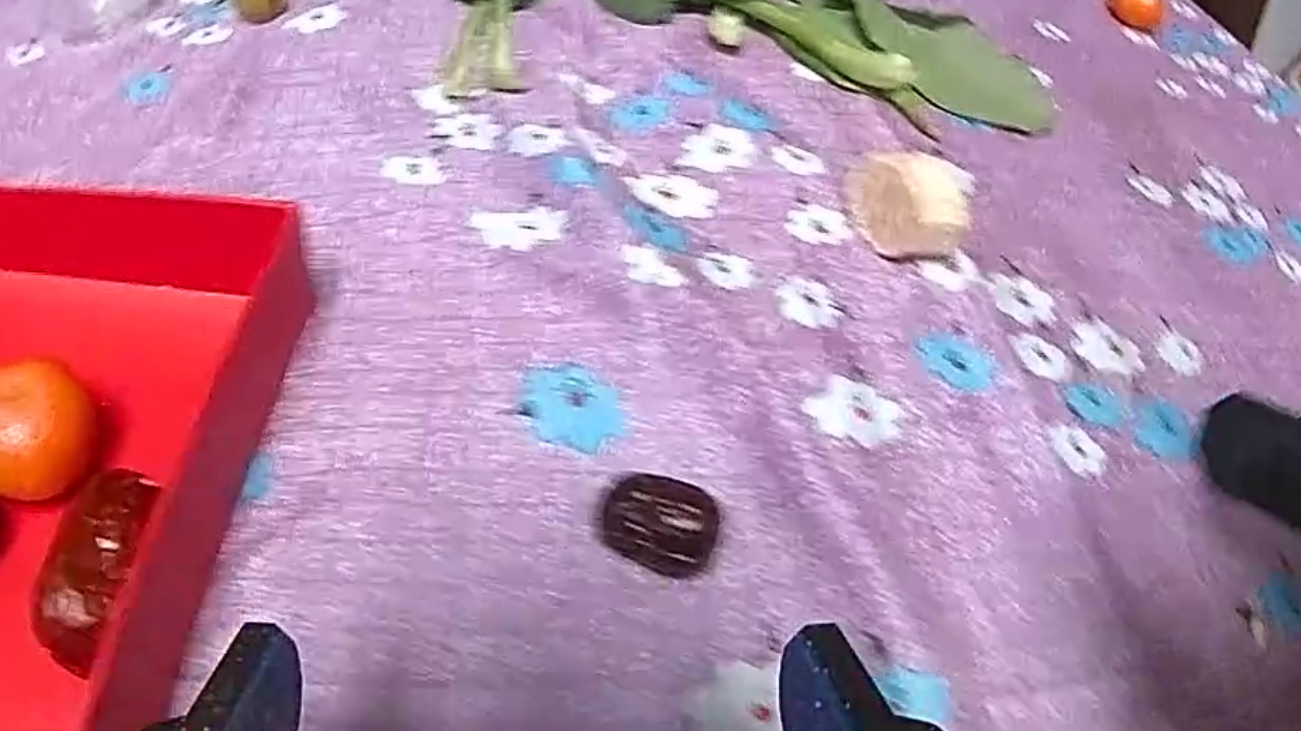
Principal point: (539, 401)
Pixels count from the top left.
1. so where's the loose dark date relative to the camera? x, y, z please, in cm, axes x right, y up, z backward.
[2.4, -2.4, -17.4]
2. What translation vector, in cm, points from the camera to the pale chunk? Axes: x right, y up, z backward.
[10.8, 6.1, -23.5]
